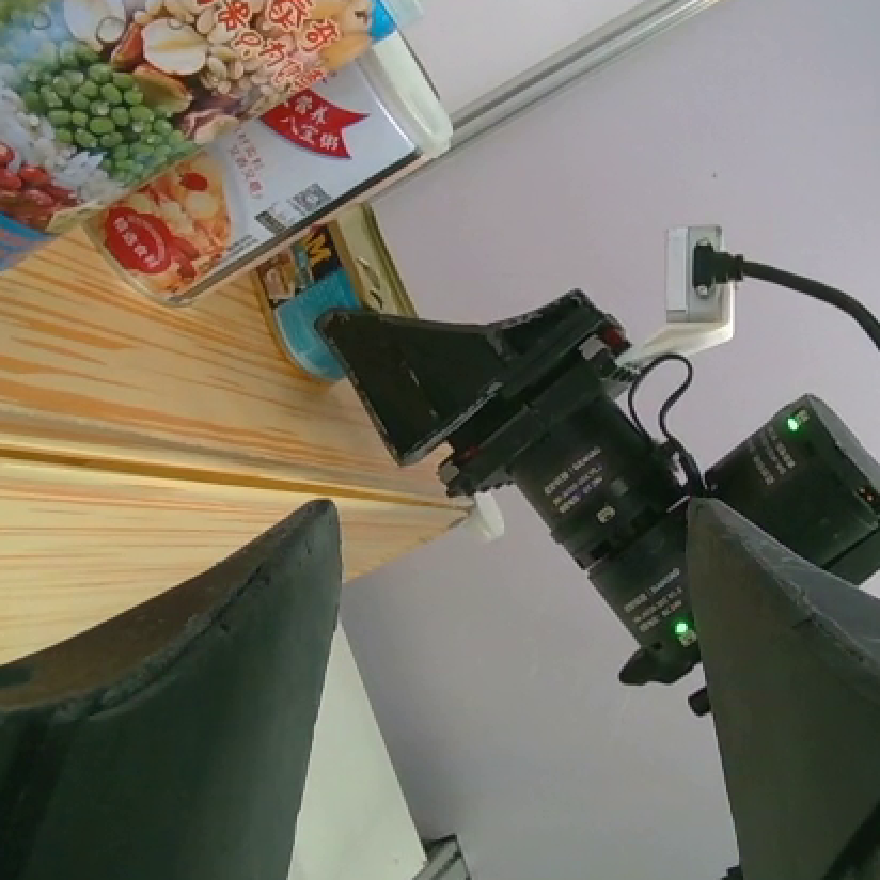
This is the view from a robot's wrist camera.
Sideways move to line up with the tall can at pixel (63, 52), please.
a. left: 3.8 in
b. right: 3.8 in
a. left: 3.8 in
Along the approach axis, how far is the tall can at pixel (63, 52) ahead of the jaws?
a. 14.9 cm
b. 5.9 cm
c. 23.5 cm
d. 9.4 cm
d. 9.4 cm
